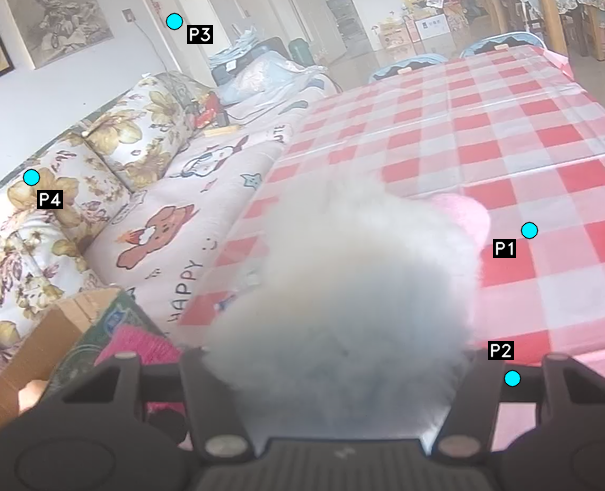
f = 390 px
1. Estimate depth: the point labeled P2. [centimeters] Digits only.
7.9
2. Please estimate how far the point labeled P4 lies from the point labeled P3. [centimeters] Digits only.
221.2
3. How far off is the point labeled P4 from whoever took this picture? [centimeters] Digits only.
99.6
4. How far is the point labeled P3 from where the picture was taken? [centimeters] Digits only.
260.4
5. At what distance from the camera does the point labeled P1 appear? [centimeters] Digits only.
31.2
